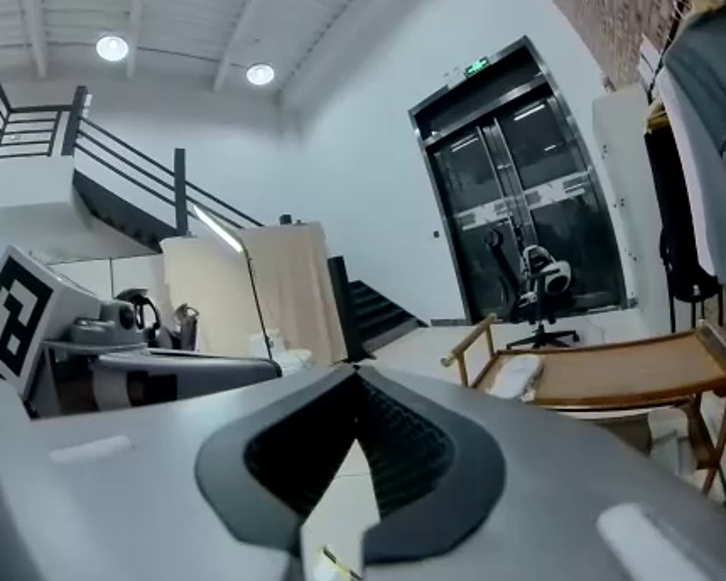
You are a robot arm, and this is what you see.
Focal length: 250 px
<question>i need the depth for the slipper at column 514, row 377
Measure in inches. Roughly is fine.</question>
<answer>25 inches.</answer>
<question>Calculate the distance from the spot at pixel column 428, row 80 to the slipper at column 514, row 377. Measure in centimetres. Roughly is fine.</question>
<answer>389 centimetres.</answer>
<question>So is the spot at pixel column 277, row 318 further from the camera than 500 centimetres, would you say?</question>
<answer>No.</answer>
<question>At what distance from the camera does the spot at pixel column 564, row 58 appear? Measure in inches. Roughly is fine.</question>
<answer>64 inches.</answer>
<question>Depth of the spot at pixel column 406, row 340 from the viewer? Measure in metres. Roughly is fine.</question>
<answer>3.53 metres.</answer>
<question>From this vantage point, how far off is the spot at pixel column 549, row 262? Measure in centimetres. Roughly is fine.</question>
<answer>196 centimetres.</answer>
